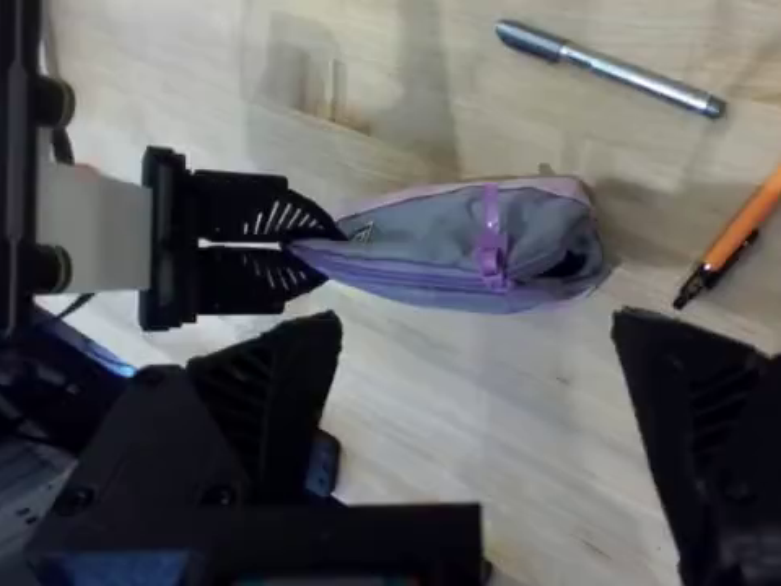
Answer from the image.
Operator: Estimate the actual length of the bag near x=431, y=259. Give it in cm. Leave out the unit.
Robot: 18.6
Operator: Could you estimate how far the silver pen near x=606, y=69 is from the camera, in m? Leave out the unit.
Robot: 0.342
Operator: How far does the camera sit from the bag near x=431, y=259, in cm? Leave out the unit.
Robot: 33.3
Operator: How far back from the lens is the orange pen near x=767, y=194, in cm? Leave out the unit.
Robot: 32.1
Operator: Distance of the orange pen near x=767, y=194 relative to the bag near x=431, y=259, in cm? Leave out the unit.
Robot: 18.5
